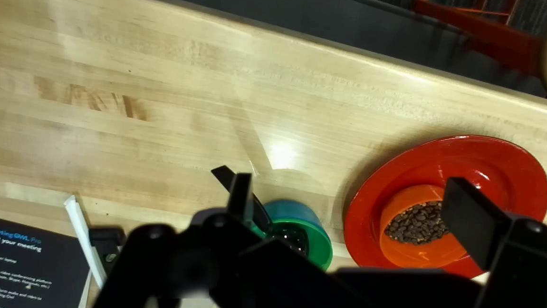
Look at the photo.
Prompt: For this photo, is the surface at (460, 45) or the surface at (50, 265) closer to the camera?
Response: The surface at (50, 265) is the nearer one.

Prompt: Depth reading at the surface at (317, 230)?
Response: Around 16.9 inches.

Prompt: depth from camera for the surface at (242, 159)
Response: Approximately 17.1 inches.

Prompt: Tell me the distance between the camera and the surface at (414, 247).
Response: Close to 19.1 inches.

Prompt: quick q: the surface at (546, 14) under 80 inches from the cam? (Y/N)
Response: Y

